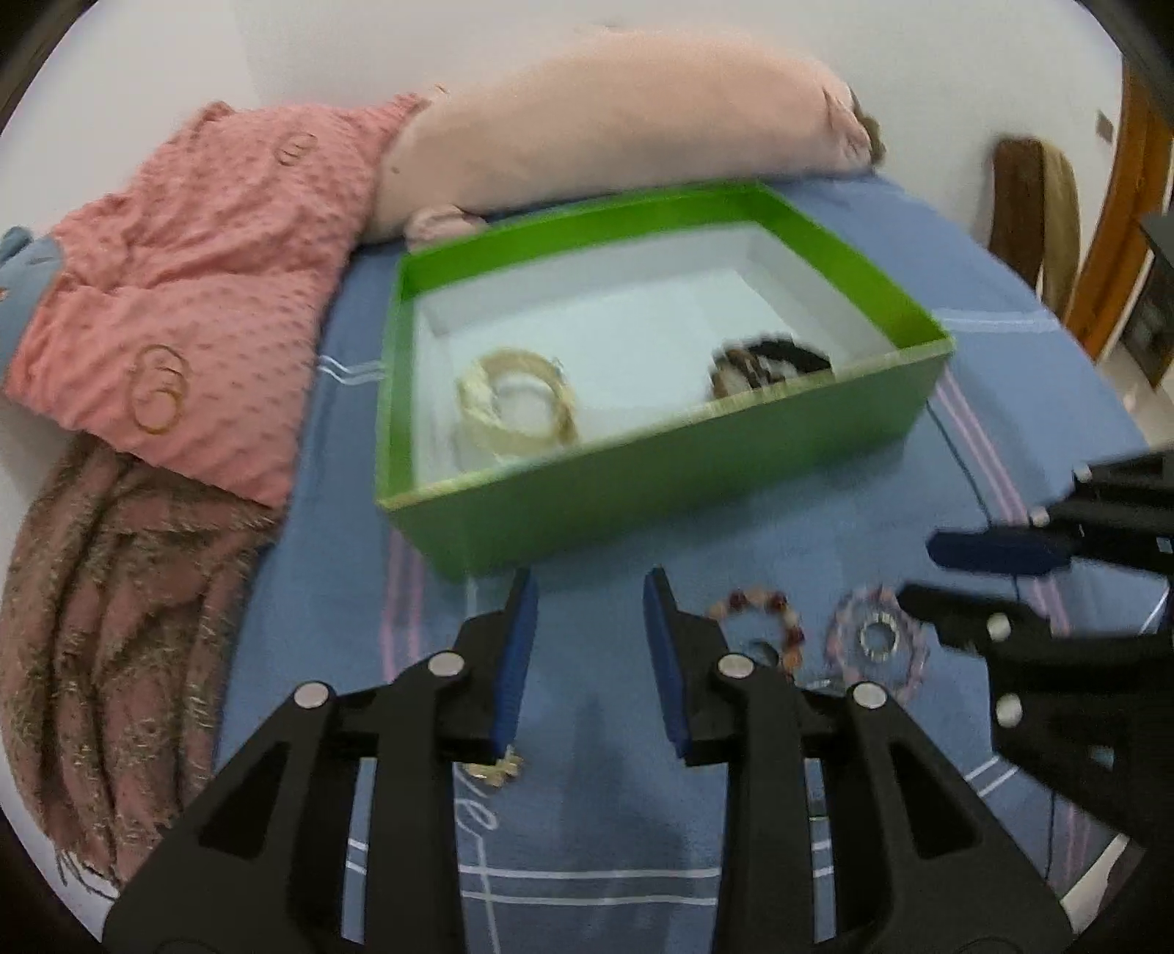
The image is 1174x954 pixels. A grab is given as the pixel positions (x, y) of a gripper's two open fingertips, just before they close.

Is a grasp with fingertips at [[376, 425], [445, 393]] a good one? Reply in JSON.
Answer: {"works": true}

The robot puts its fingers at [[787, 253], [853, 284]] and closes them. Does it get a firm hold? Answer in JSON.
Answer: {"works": false, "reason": "slips"}

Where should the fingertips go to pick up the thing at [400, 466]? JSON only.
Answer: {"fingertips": [[613, 556], [635, 424]]}

